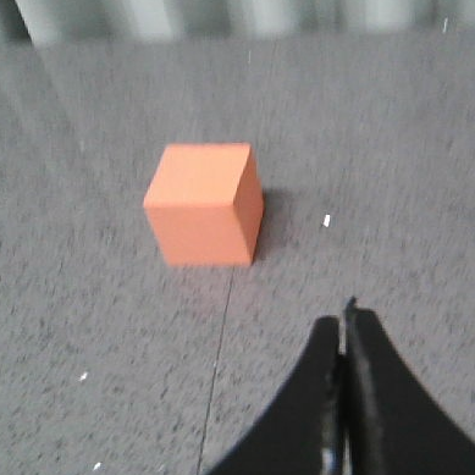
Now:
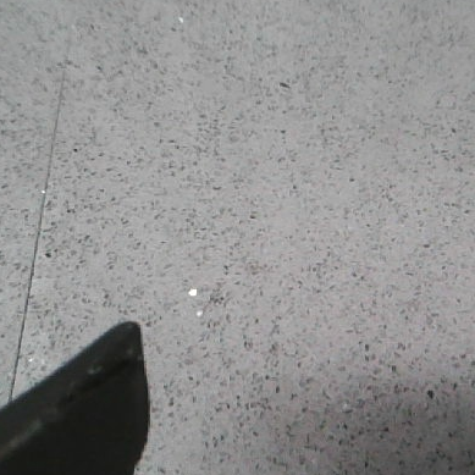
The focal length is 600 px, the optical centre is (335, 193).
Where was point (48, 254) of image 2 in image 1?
[215, 424]
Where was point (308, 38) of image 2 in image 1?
[432, 236]
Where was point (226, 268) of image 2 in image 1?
hidden
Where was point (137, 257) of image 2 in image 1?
hidden
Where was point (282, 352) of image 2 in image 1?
out of view
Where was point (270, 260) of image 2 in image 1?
hidden
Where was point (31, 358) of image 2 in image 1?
out of view
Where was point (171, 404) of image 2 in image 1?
out of view
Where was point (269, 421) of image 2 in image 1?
out of view
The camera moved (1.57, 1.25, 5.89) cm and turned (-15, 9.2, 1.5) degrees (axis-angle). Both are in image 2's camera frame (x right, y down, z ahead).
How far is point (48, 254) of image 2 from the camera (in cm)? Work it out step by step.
Same point in image 1: (215, 424)
Lens distortion: small
Corrected for the turn = (215, 424) rotated by (15, -9.2, -1.5) degrees = (126, 267)
Disparity in x = 126 − 48 = 78 px
Pixels from centre = 126 − 335 = -209 px
Depth = (focal length × move right − pixels from centre × move ahead) ÷ disparity = (600 × 1.57 − (-209) × 5.89) ÷ 78 = (942 − (-1231.01)) ÷ 78 = 2173.01 ÷ 78 = 27.9 cm
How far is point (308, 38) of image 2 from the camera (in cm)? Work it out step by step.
Same point in image 1: (432, 236)
Lens distortion: small
Corrected for the turn = (432, 236) rotated by (15, -9.2, -1.5) degrees = (334, 76)
Disparity in y = 76 − 38 = 38 px
Pixels from centre = 76 − 193 = -117 px
Depth = (focal length × move down − pixels from centre × move ahead) ÷ disparity = (600 × 1.25 − (-117) × 5.89) ÷ 38 = (750 − (-689.13)) ÷ 38 = 1439.13 ÷ 38 = 37.9 cm
